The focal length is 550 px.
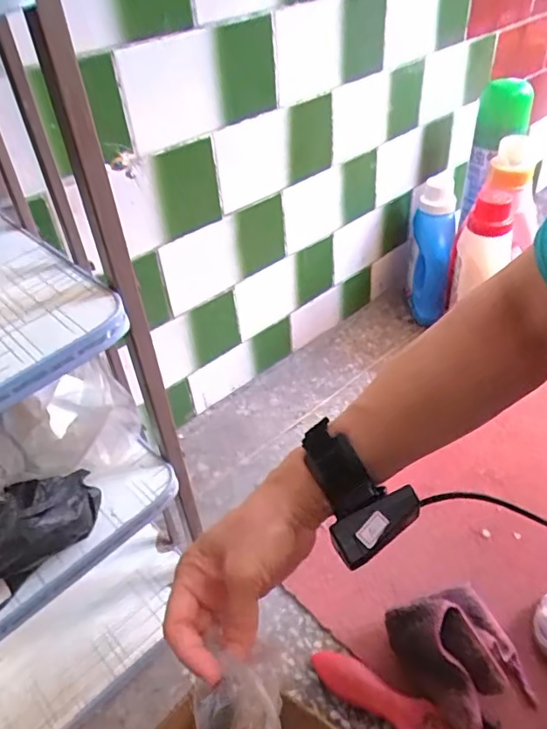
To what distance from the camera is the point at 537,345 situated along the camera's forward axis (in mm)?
378

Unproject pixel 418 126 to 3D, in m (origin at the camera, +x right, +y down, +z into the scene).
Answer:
(0.239, -0.393, 0.905)

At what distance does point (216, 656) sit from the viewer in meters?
0.365

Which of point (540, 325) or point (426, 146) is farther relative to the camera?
point (426, 146)

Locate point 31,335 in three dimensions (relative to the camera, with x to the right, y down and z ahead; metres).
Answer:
(-0.147, -0.018, 0.333)

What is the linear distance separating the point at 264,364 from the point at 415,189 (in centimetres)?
42.3

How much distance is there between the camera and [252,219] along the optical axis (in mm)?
744

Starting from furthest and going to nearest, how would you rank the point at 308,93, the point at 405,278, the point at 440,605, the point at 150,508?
the point at 405,278 → the point at 308,93 → the point at 440,605 → the point at 150,508

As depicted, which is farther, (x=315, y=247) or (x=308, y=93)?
(x=315, y=247)

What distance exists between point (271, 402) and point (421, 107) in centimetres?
53.3

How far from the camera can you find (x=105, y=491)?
456mm

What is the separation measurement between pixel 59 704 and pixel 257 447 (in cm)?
39.7

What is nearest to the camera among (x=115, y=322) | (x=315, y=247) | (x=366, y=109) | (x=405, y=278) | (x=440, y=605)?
(x=115, y=322)

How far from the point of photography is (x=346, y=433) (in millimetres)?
406

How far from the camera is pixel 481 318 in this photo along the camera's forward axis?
382 millimetres

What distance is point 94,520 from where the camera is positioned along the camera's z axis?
1.404ft

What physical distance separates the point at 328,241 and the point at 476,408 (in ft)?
1.741

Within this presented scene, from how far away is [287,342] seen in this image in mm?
935

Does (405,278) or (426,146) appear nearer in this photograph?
(426,146)

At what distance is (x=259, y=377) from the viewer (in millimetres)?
914

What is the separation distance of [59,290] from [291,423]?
1.749 ft

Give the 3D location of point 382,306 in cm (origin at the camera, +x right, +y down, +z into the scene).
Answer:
(21.6, -11.5, 108.8)

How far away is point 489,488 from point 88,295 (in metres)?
0.580
